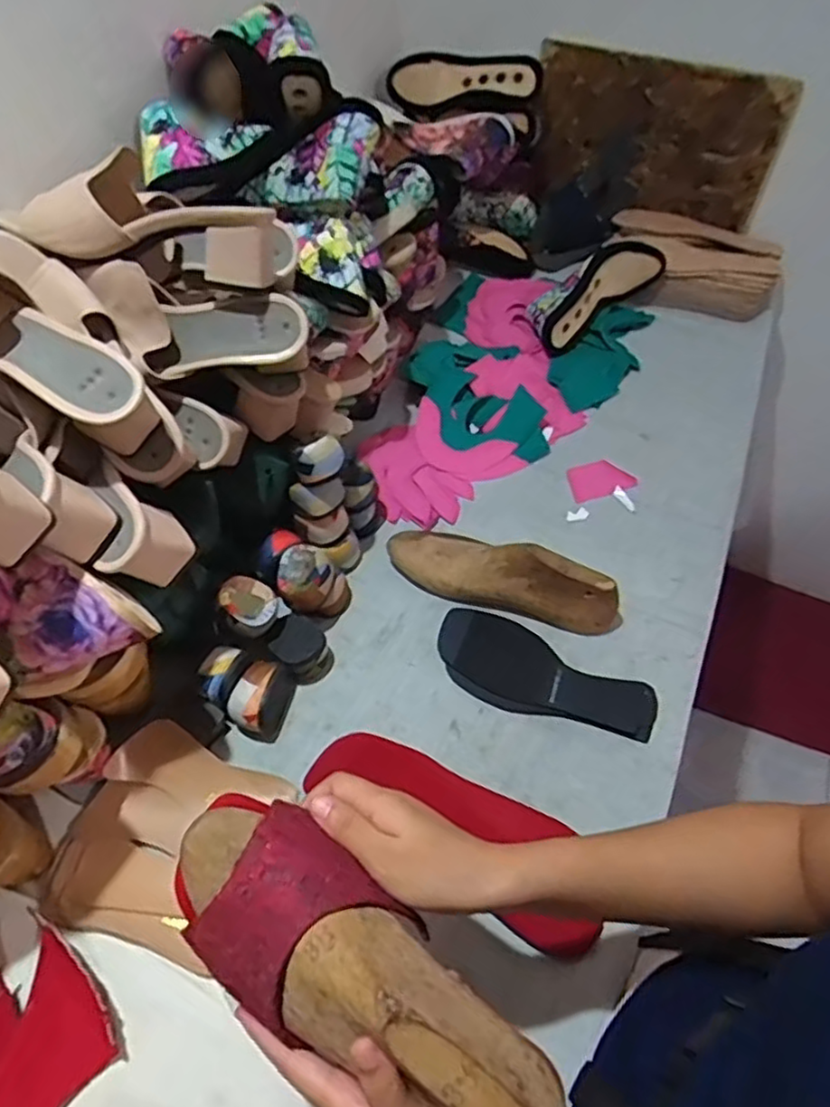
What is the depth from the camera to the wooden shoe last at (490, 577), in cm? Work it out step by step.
Edges: (387, 544), (619, 607)
Physical size parallel to the image plane: about 24.4 cm
Apparent size = sqrt((619 - 387)^2 + (607 - 544)^2) = 240 px
Focal length: about 680 px
Depth = focal length * physical size / apparent size = 680 * 24.4 / 240 = 69.1 cm
